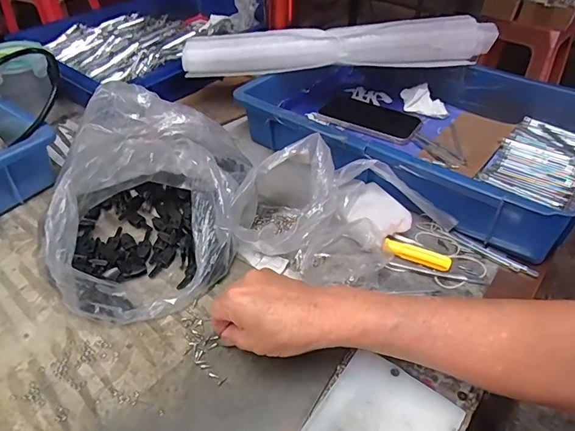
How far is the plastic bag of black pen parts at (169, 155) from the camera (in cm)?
44.4
